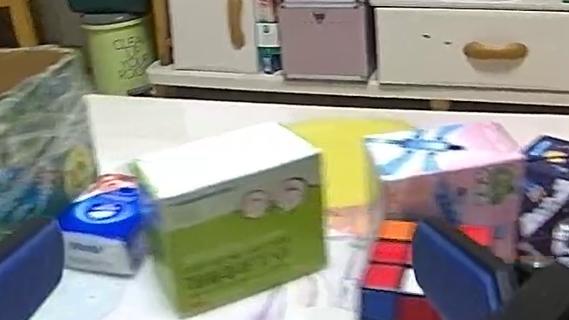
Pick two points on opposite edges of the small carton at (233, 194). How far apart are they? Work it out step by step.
True size ~ 8.2 cm
Opposite edges: (217, 136), (260, 292)
Size in pixels = sqrt((260 - 217)**2 + (292 - 136)**2) = 162 px
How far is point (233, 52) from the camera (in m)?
1.563
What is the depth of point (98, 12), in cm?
175.6
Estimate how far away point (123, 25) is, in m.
1.713
